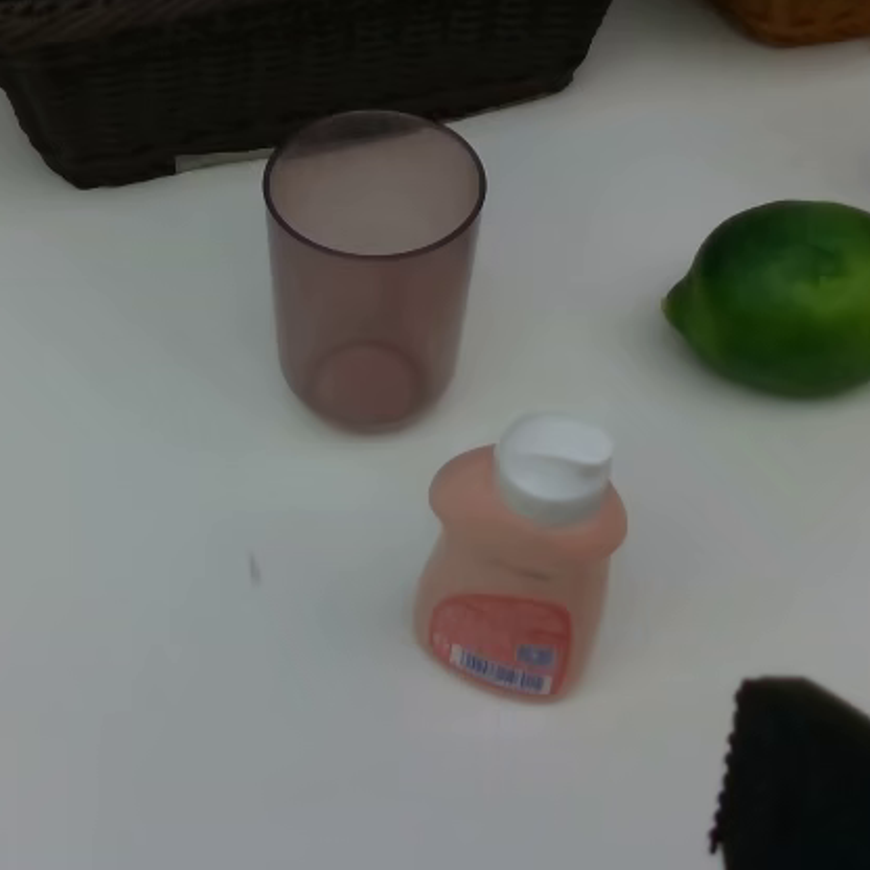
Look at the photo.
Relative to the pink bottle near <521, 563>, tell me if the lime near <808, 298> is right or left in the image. Right.
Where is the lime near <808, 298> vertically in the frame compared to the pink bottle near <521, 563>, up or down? Up.
